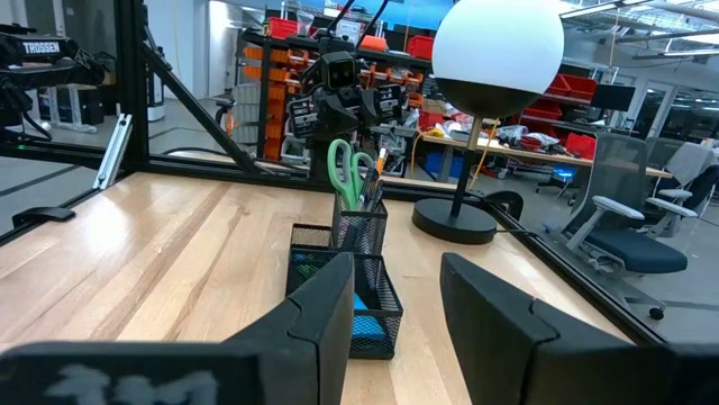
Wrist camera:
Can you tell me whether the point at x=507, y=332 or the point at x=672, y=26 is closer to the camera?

The point at x=507, y=332

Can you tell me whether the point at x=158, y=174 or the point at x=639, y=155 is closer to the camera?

The point at x=158, y=174

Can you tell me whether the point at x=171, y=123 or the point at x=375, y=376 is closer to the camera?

The point at x=375, y=376

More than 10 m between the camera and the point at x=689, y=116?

Nope

